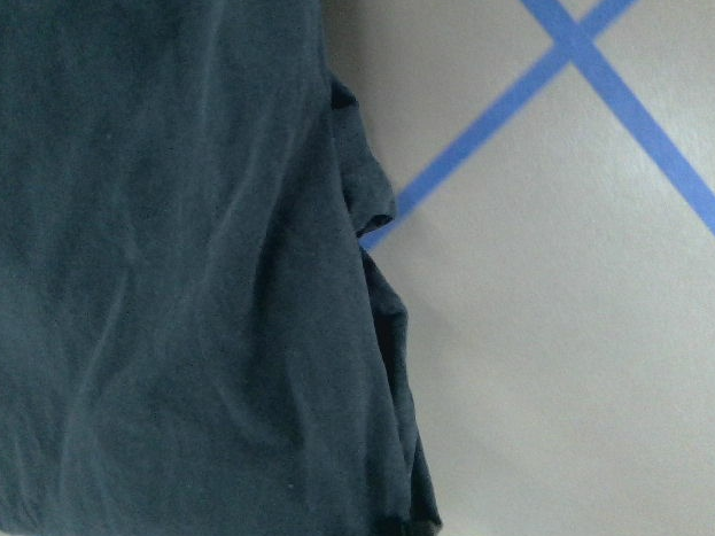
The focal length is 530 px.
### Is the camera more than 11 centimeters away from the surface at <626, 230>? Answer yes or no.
yes

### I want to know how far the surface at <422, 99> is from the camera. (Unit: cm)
It's about 20.8 centimeters away.

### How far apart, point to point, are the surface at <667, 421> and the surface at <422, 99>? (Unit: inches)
approx 8.7 inches

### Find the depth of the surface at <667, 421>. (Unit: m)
About 0.286 meters.

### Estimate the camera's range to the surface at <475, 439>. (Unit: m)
About 0.290 meters from the camera.

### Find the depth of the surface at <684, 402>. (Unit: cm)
I'd say 28.0 centimeters.

